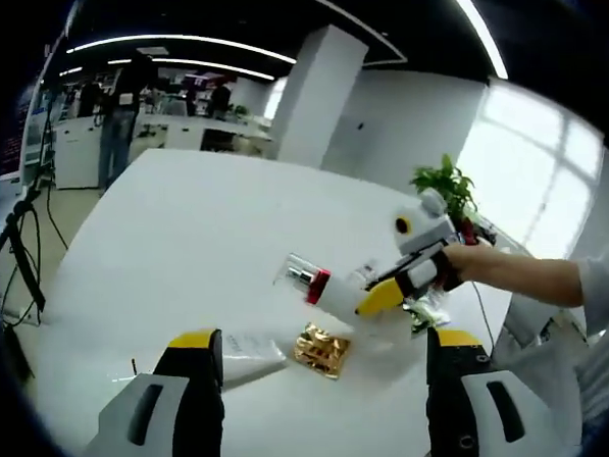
Pick the farther one: the spot at pixel 331,349 or the spot at pixel 372,64. Tell me briefly.

The spot at pixel 372,64.

I want to know how far the spot at pixel 331,349 is from the spot at pixel 372,64. No need to be exact. Tell me briefly.

About 152 in, straight-line.

Camera-to-spot at pixel 324,96 range? No need to be exact. Tell me briefly.

Approximately 95 in.

what's the gap in depth from the spot at pixel 247,288 to the spot at pixel 368,102
No need to be exact. Tell me briefly.

98 in behind.

Give the depth of the spot at pixel 479,276 relative to the camera. No need to be exact. Tell me briefly.

9 in, roughly.

What is the depth value of the spot at pixel 335,271? No need to be exact. Tell me briefly.

Approximately 15 in.

